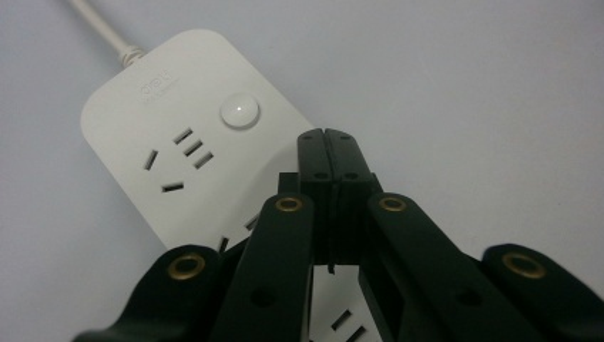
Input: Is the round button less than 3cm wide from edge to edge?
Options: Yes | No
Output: Yes
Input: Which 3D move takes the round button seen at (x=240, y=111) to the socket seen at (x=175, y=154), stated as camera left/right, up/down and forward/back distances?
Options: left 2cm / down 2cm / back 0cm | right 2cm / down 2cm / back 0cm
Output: left 2cm / down 2cm / back 0cm
